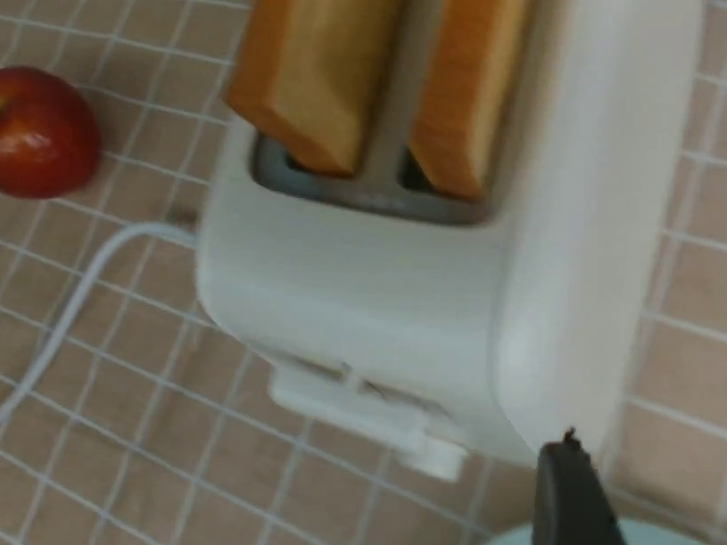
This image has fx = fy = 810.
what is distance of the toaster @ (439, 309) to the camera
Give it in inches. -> 9.3 in.
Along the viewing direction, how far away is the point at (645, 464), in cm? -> Somewhere near 35.4 cm.
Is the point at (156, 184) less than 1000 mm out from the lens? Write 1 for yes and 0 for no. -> 1
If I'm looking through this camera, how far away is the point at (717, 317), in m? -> Looks like 0.365 m.
